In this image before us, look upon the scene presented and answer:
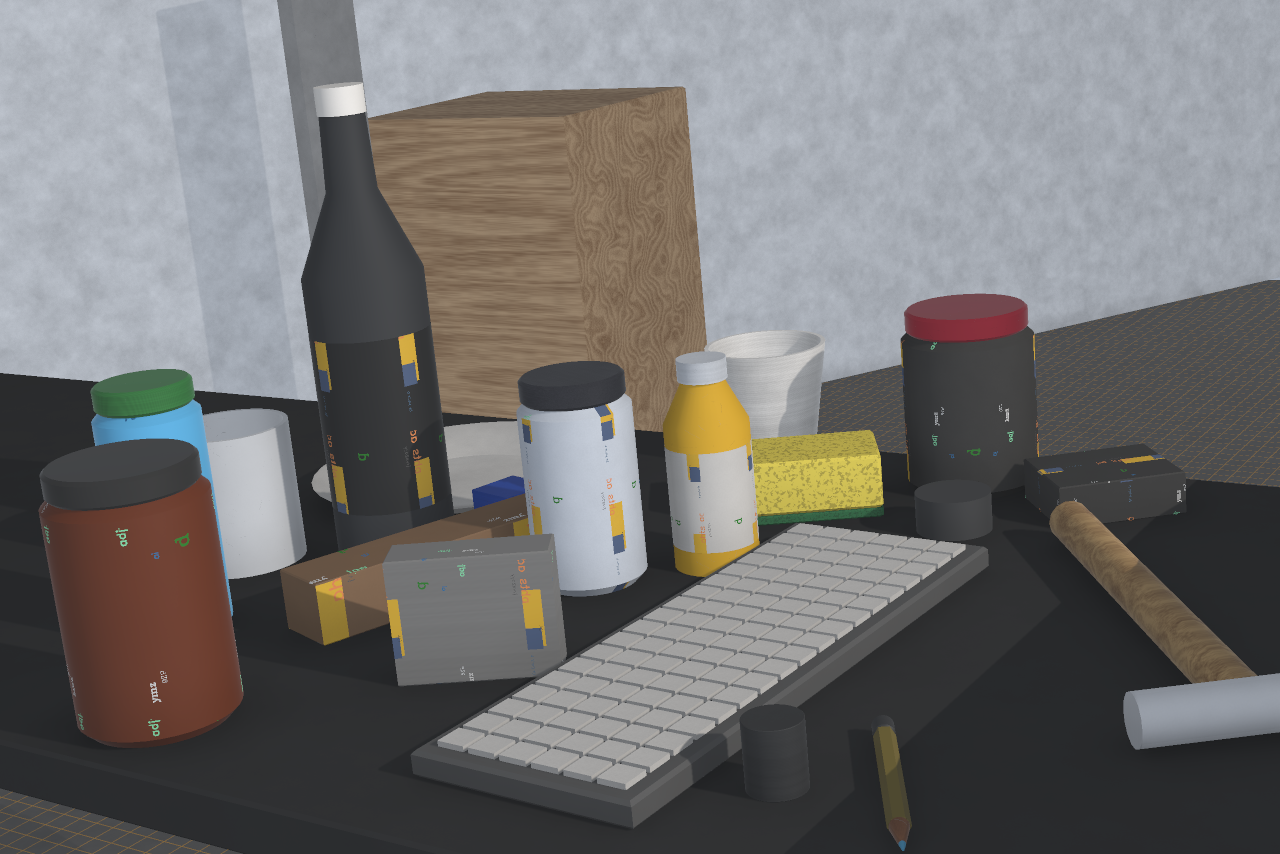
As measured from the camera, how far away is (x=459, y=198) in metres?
3.67

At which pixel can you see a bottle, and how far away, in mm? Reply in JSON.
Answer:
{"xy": [709, 468], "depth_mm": 1150}

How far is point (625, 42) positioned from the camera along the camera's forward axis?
14.358 feet

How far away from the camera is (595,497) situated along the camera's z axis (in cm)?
113.5

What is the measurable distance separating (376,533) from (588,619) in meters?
0.17

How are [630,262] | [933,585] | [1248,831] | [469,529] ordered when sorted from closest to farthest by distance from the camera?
[1248,831], [933,585], [469,529], [630,262]

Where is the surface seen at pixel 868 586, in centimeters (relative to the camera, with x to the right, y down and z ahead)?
(12.6, 8.8, 108.1)

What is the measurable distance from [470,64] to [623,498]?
10.489 ft

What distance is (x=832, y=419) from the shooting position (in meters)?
4.48

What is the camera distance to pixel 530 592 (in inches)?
40.54

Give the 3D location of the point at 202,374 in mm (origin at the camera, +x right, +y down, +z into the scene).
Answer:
(-910, -109, 4069)

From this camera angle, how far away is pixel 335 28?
3.40 m

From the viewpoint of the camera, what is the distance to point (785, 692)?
96.2cm

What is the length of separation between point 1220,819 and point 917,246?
410.6 centimetres

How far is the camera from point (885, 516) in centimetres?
124.7

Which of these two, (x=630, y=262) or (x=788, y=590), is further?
(x=630, y=262)

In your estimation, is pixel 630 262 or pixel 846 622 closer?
pixel 846 622

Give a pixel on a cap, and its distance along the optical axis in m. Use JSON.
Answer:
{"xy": [953, 510], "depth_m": 1.184}

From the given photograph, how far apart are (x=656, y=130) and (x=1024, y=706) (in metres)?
2.88
